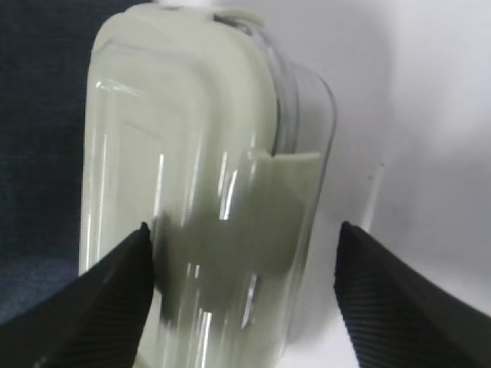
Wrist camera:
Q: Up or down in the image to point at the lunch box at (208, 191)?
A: Up
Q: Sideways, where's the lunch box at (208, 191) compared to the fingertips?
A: Left 0.9 cm
